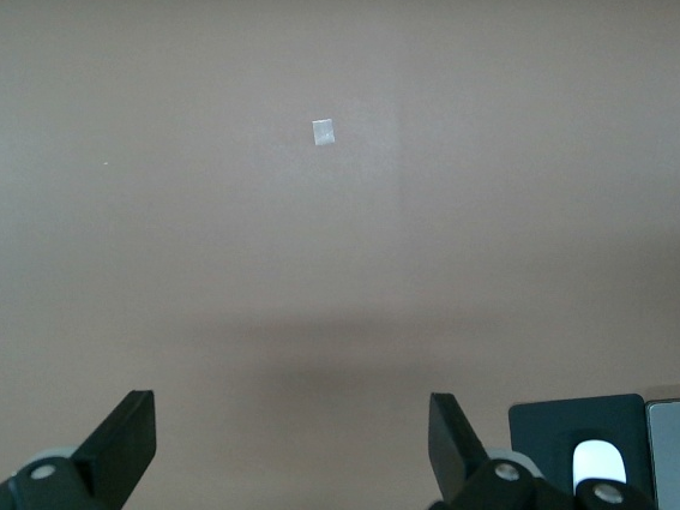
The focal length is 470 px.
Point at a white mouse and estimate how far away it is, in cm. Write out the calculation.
Location: (597, 459)
Endpoints: (572, 466), (621, 459)
Apparent size = √((621 - 572)² + (466 - 459)²) = 49 px
Real size ≈ 5.6 cm
Distance from the camera = focal length × real size / apparent size = 470 × 5.6 / 49 = 53.7 cm
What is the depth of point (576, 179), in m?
0.557
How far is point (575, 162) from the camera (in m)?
0.556
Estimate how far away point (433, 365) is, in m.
0.573
